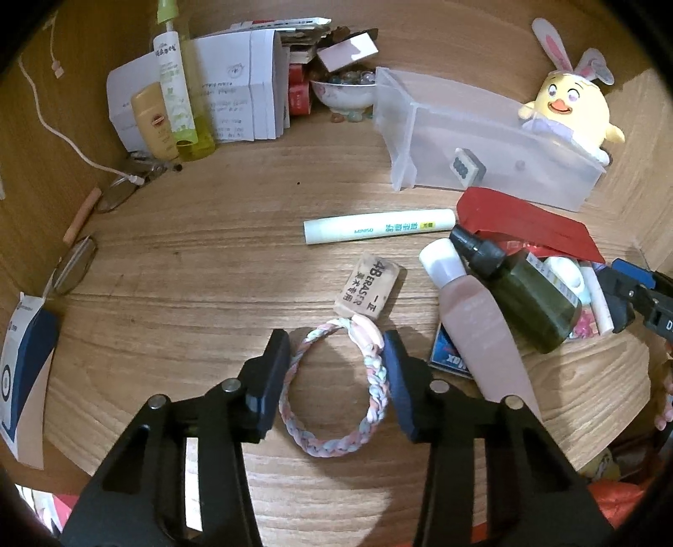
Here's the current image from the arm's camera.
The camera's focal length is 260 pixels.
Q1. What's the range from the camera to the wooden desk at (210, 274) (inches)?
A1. approximately 6.1 inches

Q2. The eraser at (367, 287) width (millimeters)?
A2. approximately 23 millimeters

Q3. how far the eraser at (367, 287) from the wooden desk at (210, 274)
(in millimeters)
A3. approximately 100 millimeters

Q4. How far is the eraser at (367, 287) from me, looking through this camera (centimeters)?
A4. approximately 13.5 centimeters

